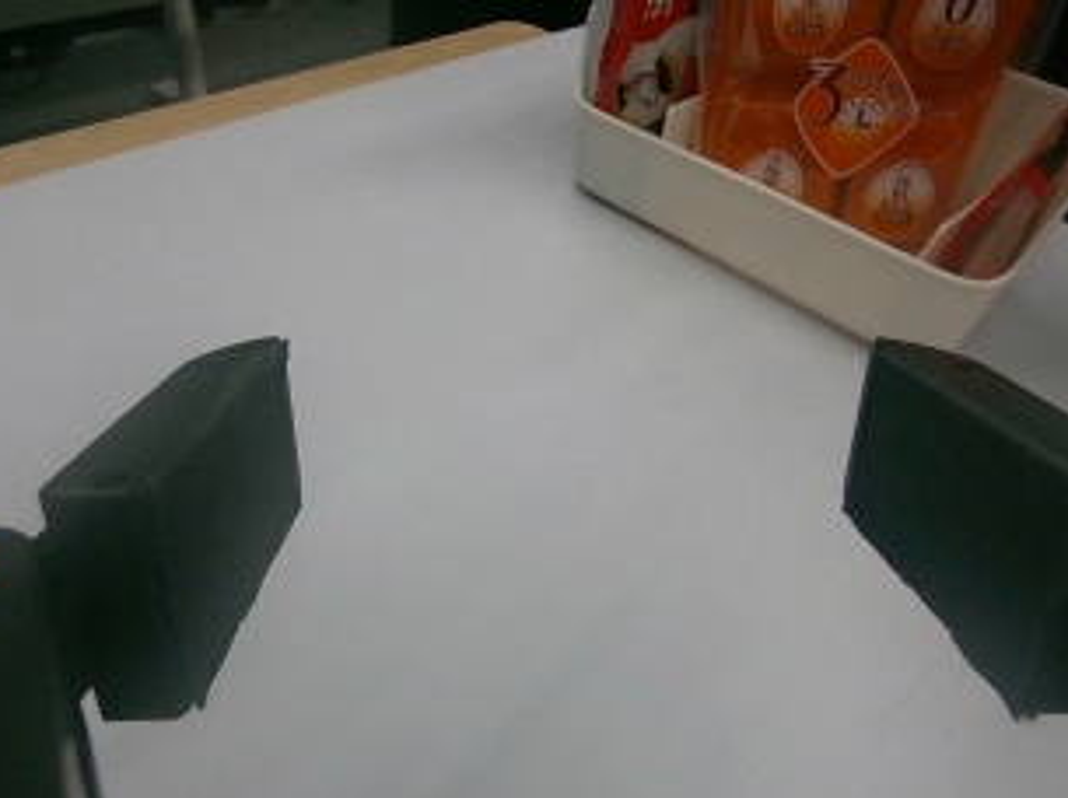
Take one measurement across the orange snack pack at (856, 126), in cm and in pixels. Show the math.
Physical size ≈ 13.1 cm
Edges: (702, 126), (975, 126)
Size in pixels = 975 - 702 = 273 px
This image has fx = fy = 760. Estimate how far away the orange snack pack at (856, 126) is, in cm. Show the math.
Distance from the camera = focal length * physical size / size in pixels = 760 * 13.1 / 273 = 36.5 cm
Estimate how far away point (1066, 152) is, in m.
0.294
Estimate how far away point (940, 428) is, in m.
0.086
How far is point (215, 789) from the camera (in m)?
0.187
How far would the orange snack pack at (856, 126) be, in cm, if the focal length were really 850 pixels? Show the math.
Distance from the camera = focal length * physical size / size in pixels = 850 * 13.1 / 273 = 40.8 cm
